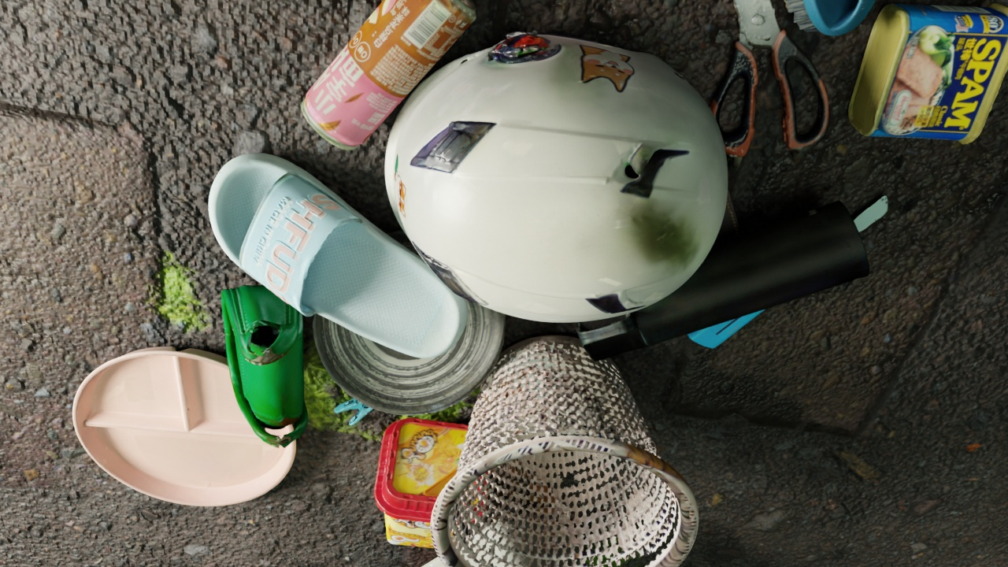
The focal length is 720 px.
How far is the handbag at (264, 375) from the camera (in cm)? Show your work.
Edges: (258, 286), (276, 445)
True span parallel to the image plane ~ 14.8 cm
Apparent span = sqrt((276 - 258)**2 + (445 - 286)**2) = 160 px
Distance from the camera = focal length * true span / apparent span = 720 * 14.8 / 160 = 66.6 cm
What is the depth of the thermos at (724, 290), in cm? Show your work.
Edges: (579, 333), (861, 237)
True span parallel to the image plane ~ 25.8 cm
Apparent span = sqrt((861 - 579)**2 + (333 - 237)**2) = 298 px
Distance from the camera = focal length * true span / apparent span = 720 * 25.8 / 298 = 62.3 cm
